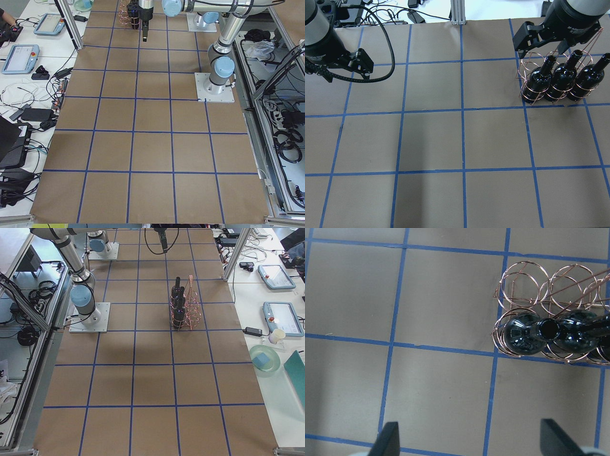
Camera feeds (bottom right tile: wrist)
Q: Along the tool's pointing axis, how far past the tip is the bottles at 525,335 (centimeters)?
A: That'd be 19.2 centimeters.
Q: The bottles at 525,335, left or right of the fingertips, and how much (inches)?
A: Estimate: 3.9 inches to the right.
